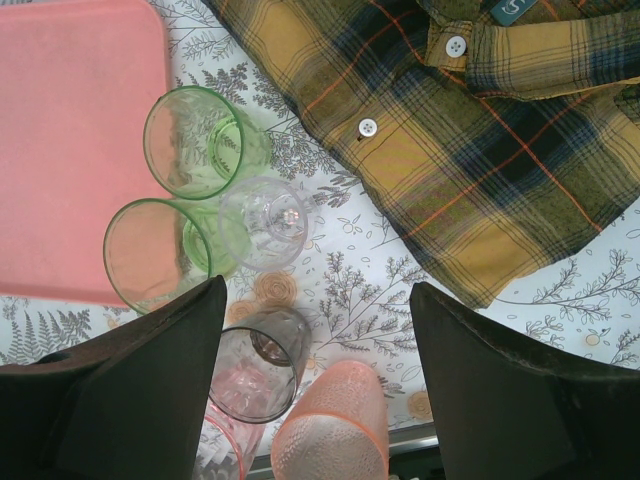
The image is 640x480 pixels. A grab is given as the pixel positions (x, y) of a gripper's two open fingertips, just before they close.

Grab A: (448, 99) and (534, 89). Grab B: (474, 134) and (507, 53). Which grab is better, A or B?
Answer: B

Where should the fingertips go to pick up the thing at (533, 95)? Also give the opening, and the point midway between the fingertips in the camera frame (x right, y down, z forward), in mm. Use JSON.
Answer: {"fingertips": [[487, 119], [499, 64]], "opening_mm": 33, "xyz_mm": [107, -91, 244]}

